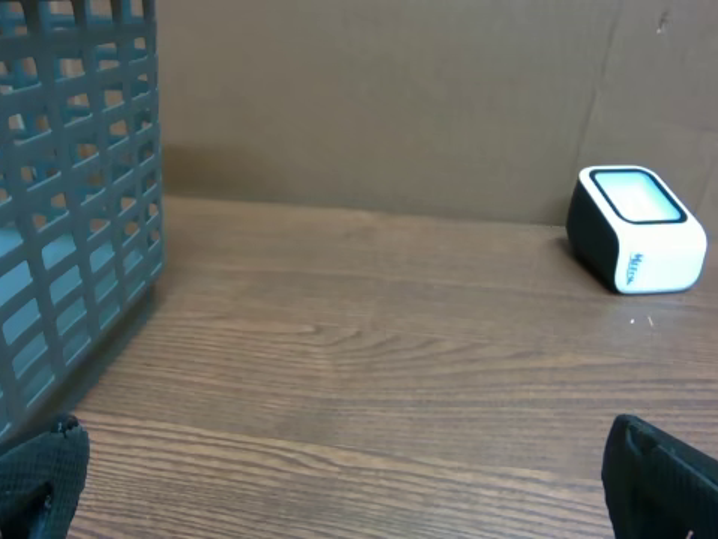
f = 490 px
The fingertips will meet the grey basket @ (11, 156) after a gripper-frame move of 0.151 m left, 0.022 m up and 0.150 m forward.
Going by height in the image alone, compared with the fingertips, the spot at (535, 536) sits lower.
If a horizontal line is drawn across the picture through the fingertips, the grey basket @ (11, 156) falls above it.
